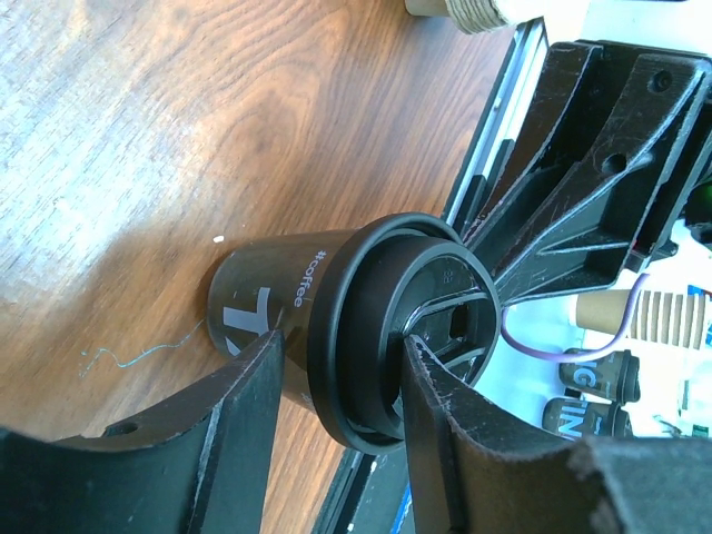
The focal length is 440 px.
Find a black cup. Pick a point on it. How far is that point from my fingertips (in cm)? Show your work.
Where the fingertips would meet: pixel (339, 342), depth ≈ 14.8 cm
Black cup: pixel (345, 294), depth ≈ 13.2 cm
Ahead = object depth − fingertip depth = 13.2 − 14.8 = -1.6 cm
Right of the fingertips ≈ 0.3 cm
Down from the fingertips ≈ -1.7 cm
Total distance = √(ahead² + right² + down²) = √((-1.6)² + 0.3² + (-1.7)²) = 2.4 cm
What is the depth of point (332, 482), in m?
0.285
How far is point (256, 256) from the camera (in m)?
0.180
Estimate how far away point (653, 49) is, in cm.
17.2
